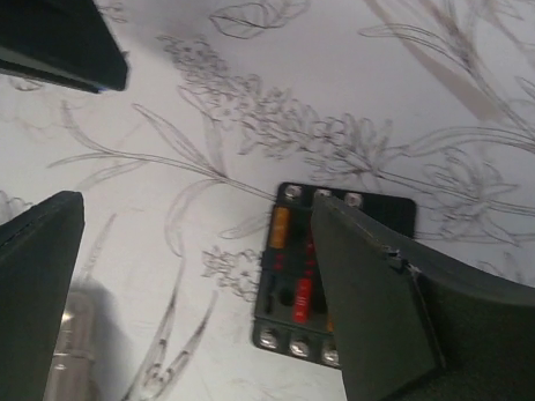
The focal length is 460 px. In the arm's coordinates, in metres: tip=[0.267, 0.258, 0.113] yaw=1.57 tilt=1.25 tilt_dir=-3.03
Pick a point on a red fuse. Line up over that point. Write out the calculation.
Red fuse: pixel (301, 311)
Where the gripper would land: (255, 248)
Error right in the picture ≈ 0.025 m
Error up in the picture ≈ -0.032 m
Picture right, in the arm's axes = (cos(yaw), sin(yaw)) = (cos(1.57), sin(1.57)) = (0.001, 1.000)
Picture up, in the arm's axes = (-sin(yaw), cos(yaw)) = (-1.000, 0.001)
Move = error right × picture right + error up × picture up = 0.025 × (0.001, 1.000) + (-0.032) × (-1.000, 0.001) = (0.032, 0.025) m
New position = tip + move = (0.267, 0.258) + (0.032, 0.025) = (0.299, 0.283) m
Distance to move = √(0.032² + 0.025²) = 0.041 m
Lined up already (within 0.02 m)? 0.041 ≥ 0.02, so no
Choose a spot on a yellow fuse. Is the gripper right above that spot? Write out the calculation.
Yellow fuse: pixel (281, 221)
Where the gripper would land: (255, 248)
Error right in the picture ≈ 0.019 m
Error up in the picture ≈ 0.008 m
Picture right, in the arm's axes = (cos(yaw), sin(yaw)) = (cos(1.57), sin(1.57)) = (0.001, 1.000)
Picture up, in the arm's axes = (-sin(yaw), cos(yaw)) = (-1.000, 0.001)
Move = error right × picture right + error up × picture up = 0.019 × (0.001, 1.000) + 0.008 × (-1.000, 0.001) = (-0.008, 0.019) m
New position = tip + move = (0.267, 0.258) + (-0.008, 0.019) = (0.259, 0.277) m
Distance to move = √((-0.008)² + 0.019²) = 0.021 m
Lined up (within 0.02 m)? 0.021 ≥ 0.02, so no
